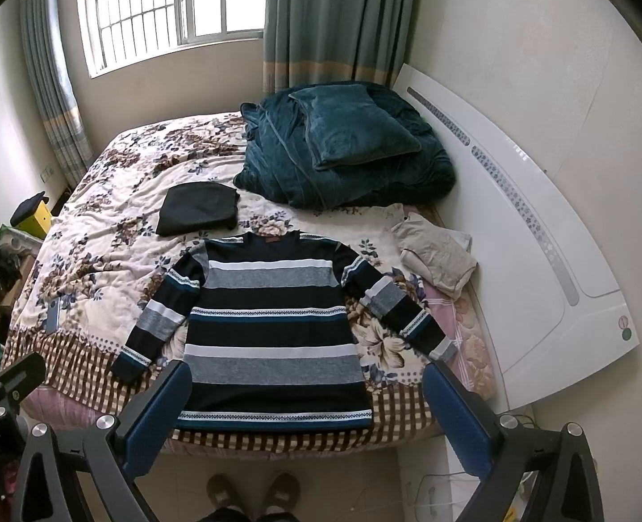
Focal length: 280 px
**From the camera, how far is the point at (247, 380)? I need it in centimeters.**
about 65.7 cm

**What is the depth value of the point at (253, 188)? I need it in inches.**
about 45.1 in

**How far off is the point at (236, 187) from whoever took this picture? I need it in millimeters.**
about 1159 mm

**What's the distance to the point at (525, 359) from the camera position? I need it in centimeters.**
about 67.5 cm

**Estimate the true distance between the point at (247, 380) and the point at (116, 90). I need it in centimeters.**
about 243.9 cm

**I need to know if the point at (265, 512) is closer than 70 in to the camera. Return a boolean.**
true

